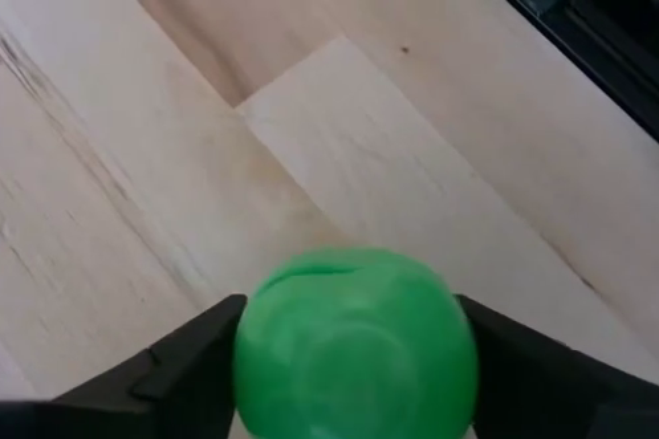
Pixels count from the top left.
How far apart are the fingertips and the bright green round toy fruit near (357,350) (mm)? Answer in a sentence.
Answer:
From the fingertips, the distance to the bright green round toy fruit near (357,350) comes to 40mm.
